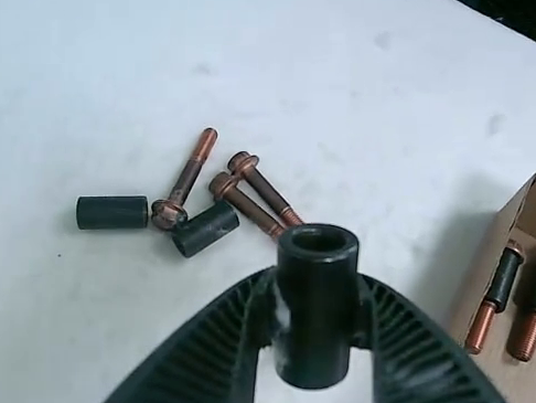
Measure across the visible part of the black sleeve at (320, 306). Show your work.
Real span ≈ 2.2 cm
Edges: (275, 306), (361, 306)
Span in the image = 361 - 275 = 86 px
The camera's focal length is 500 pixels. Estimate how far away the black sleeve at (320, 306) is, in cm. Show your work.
Distance = focal length * real span / span in the image = 500 * 2.2 / 86 = 12.8 cm
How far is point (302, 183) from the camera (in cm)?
32.9
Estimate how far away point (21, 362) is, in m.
0.24
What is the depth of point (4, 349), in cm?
23.7
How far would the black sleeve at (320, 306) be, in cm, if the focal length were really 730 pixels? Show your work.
Distance = focal length * real span / span in the image = 730 * 2.2 / 86 = 18.7 cm
